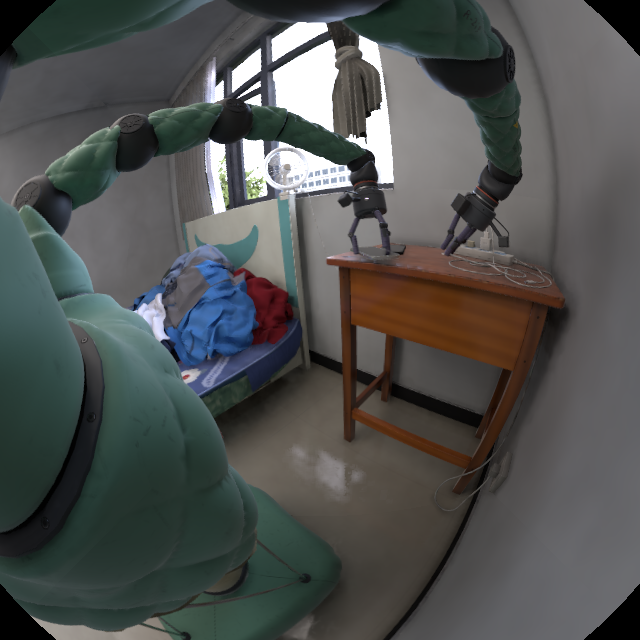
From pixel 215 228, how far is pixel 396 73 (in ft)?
5.010

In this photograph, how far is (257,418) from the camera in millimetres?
1113

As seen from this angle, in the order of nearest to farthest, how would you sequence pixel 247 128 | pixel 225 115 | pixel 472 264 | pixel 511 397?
1. pixel 225 115
2. pixel 247 128
3. pixel 511 397
4. pixel 472 264

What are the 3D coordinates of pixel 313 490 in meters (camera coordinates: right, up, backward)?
(-0.023, -0.614, -0.755)

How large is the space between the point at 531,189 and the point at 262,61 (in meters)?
1.733

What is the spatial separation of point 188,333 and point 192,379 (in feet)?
0.752

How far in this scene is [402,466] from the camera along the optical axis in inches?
31.91

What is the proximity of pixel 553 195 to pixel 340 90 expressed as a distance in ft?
2.859

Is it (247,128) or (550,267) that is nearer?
(247,128)

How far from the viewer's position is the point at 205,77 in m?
1.239

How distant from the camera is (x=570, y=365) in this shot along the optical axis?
0.901 ft

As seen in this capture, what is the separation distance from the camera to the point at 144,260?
7.651ft

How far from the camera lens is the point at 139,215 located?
7.004ft

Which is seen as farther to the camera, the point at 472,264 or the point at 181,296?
the point at 181,296

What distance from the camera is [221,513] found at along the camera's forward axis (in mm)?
136

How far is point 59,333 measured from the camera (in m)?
0.068

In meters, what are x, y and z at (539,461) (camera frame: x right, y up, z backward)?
(0.378, -0.244, -0.261)

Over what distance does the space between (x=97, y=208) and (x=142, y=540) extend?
10.212 feet

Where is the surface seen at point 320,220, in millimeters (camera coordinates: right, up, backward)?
(2, 472, -1122)

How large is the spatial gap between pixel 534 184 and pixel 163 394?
0.963m

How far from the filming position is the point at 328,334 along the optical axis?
1.368 m

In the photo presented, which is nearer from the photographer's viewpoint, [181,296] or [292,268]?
[181,296]

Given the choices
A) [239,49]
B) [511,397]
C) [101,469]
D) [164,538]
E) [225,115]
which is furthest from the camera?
[239,49]
